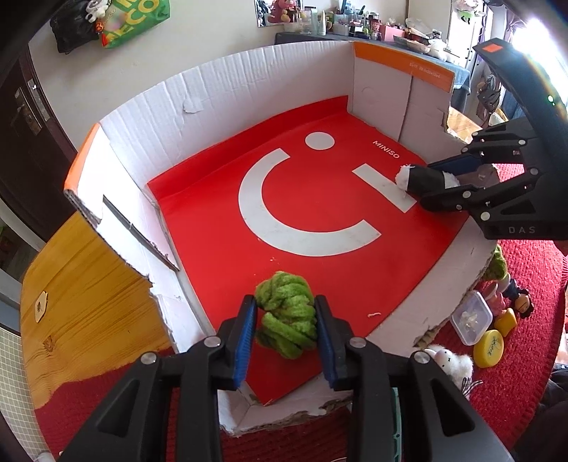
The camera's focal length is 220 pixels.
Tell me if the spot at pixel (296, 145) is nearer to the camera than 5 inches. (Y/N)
N.
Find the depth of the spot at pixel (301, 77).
Approximately 7.1 inches.
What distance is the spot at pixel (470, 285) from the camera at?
Approximately 3.3 inches.
